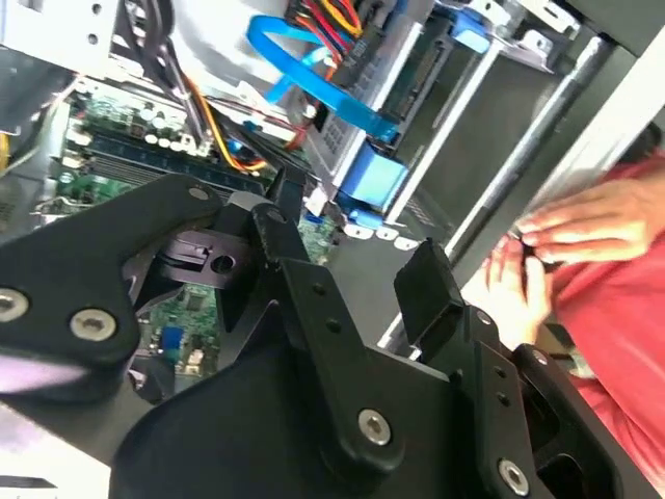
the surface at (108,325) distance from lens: 6.1 cm
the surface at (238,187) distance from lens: 32.7 cm
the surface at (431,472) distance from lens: 6.7 cm
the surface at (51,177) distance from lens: 31.7 cm
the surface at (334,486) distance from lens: 5.9 cm
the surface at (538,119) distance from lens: 21.1 cm
